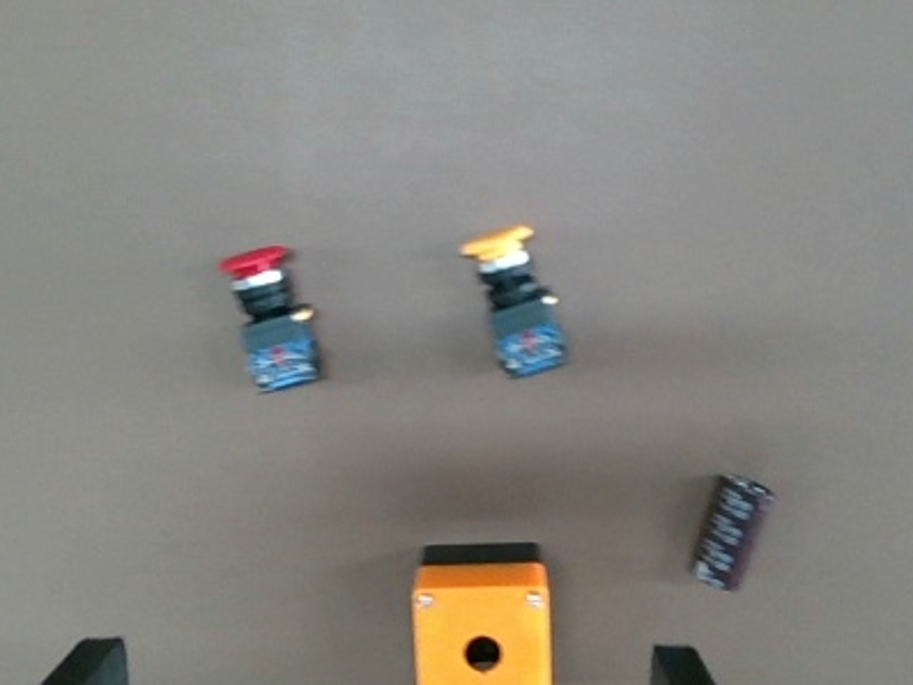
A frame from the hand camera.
- The orange box at pixel (484, 598) doesn't move. Which way, right or left, does the red cap at pixel (244, 265) need to travel in the image to reach it?
a) left
b) right
- b)
- Is the red cap at pixel (244, 265) down or up from the orange box at pixel (484, 598), going by the image?
a) down
b) up
- b)
- Determine whether a 20 centimeters forward translation of the gripper leaves the fingertips short of the point level with the red cap at pixel (244, 265).
a) Yes
b) No
- a)
